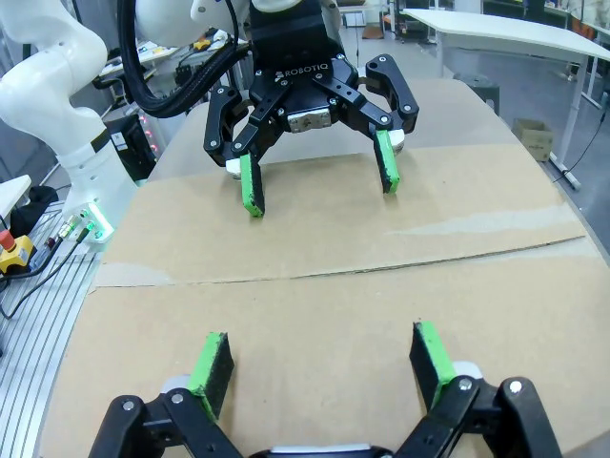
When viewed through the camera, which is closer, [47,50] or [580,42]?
[47,50]

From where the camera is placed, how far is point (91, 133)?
0.499 meters

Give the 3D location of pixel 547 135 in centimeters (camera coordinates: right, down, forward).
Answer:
(140.4, -59.8, 164.6)

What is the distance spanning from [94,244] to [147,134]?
157.1cm

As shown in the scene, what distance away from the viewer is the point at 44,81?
0.382 m

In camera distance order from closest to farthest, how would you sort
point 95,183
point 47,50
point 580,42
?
point 47,50
point 95,183
point 580,42

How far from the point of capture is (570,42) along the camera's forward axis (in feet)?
3.553

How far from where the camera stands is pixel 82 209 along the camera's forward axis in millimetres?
561

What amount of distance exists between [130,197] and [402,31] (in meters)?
4.324

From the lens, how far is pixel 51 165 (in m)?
2.682

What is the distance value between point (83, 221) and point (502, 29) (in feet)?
5.451

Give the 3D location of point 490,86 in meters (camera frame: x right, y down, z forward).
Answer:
(1.082, -0.898, 1.746)

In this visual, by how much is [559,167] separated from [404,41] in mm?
2894

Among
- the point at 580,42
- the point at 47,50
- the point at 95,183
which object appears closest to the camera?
the point at 47,50

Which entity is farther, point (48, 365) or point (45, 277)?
point (45, 277)

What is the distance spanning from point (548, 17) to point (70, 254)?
19.079 feet

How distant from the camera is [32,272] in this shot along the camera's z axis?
1.800ft

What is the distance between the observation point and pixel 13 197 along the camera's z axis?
63.0cm

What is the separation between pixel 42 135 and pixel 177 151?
9.75 inches

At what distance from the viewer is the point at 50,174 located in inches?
98.70

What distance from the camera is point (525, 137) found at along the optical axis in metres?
1.679

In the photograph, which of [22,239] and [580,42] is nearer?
[22,239]

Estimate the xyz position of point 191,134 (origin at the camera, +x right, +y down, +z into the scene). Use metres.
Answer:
(-0.216, -0.186, 0.586)
